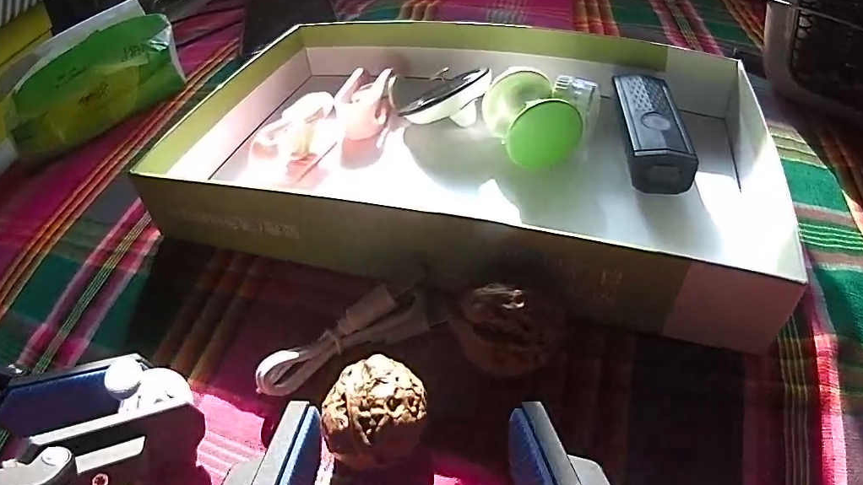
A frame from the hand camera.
If this photo were placed immediately to the right of another photo, would the cardboard box located at (707, 265) be closer to the join than to this photo's outer edge?
Answer:
no
If a person has spotted the black remote located at (659, 154), is looking leftward in the picture the right advice for finding the walnut located at (373, 413)?
Answer:
yes
If the photo were rotated 90 degrees counterclockwise, would the black remote located at (659, 154) appear above or below the walnut located at (373, 413)?
Answer:
above
